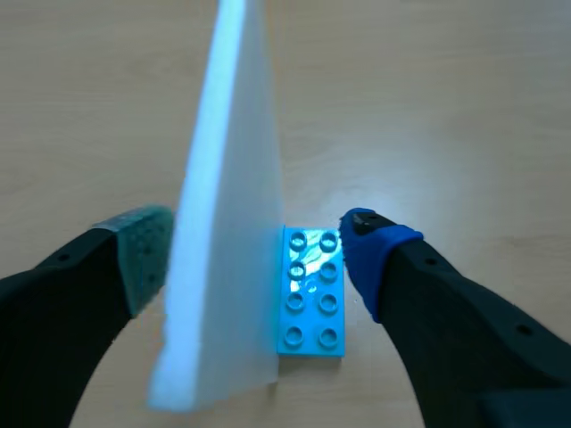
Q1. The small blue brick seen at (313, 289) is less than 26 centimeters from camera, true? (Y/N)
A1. Y

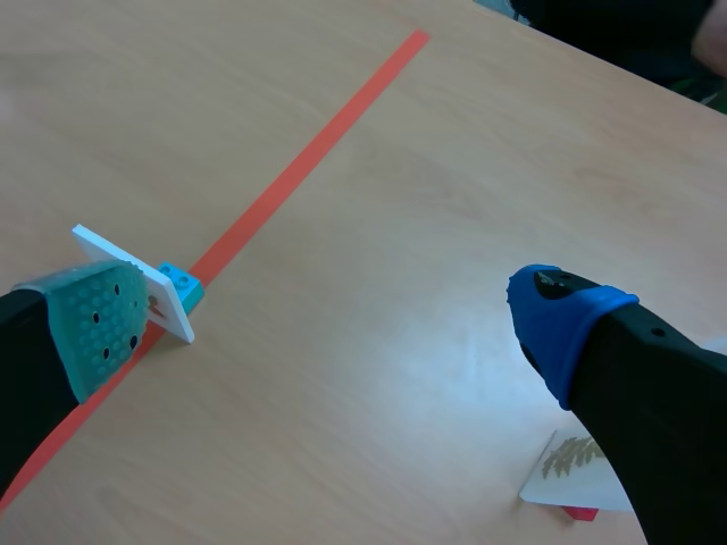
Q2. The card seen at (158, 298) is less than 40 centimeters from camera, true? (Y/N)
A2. Y

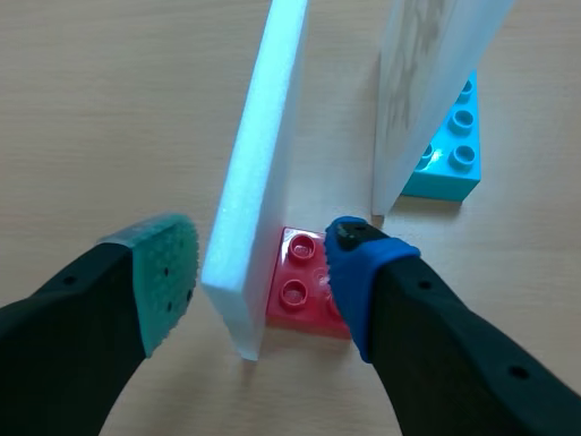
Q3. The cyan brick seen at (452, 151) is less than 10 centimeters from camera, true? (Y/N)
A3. N

